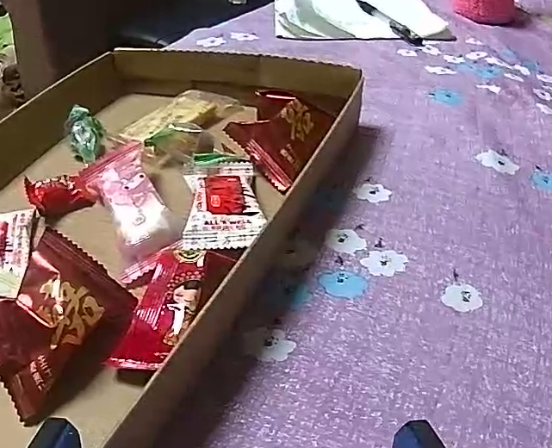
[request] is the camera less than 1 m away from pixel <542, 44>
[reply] Yes.
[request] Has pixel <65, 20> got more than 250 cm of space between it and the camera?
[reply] No.
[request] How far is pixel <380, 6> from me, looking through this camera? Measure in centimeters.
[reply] ~58.0 cm.
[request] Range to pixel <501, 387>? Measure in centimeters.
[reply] ~18.3 cm.
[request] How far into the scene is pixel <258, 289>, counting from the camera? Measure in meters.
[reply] ~0.233 m.
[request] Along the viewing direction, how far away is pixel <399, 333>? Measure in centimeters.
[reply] ~20.9 cm.
